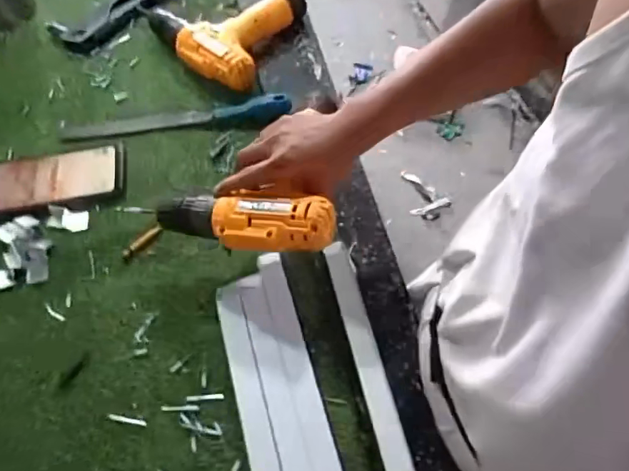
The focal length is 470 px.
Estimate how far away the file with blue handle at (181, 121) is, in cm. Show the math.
Endpoints: (66, 141), (292, 104)
True size ≈ 30.8 cm
Apparent size = √((292 − 66)² + (141 − 104)²) = 229 px
Depth = focal length × true size ÷ apparent size = 470 × 30.8 ÷ 229 = 63.2 cm
